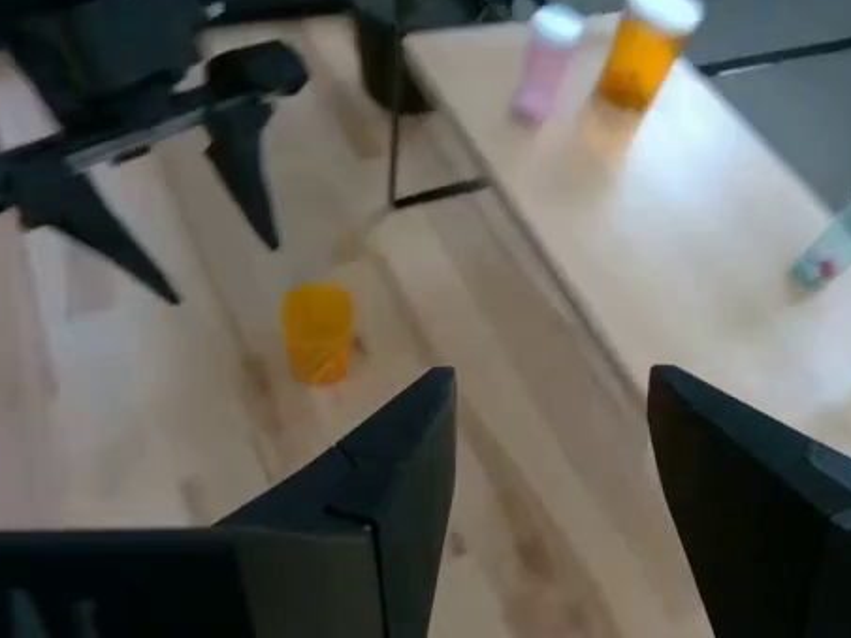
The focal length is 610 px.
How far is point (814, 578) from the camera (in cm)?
6.2
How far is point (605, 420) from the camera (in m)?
0.429
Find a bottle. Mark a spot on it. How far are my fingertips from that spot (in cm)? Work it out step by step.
Where the fingertips would meet: at (567, 399), depth ~ 10.9 cm
Bottle: at (319, 330), depth ~ 36.2 cm
Forward = object depth - fingertip depth = 36.2 - 10.9 = 25.3 cm
Right of the fingertips ~ -12.2 cm
Down from the fingertips ~ 0.3 cm
Distance = sqrt(forward**2 + right**2 + down**2) = sqrt(25.3**2 + (-12.2)**2 + 0.3**2) = 28.1 cm
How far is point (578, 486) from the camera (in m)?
0.397
